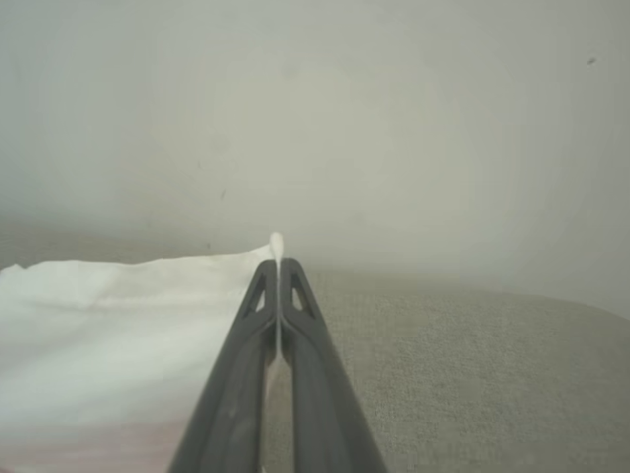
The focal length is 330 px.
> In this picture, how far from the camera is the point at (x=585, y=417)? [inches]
7.8 in
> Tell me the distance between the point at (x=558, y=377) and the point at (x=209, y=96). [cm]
44.7 cm
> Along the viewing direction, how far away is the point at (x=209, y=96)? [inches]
16.3 in
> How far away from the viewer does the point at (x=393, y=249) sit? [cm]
47.8 cm
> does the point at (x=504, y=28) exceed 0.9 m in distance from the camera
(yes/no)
no
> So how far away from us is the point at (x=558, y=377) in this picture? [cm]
22.4 cm
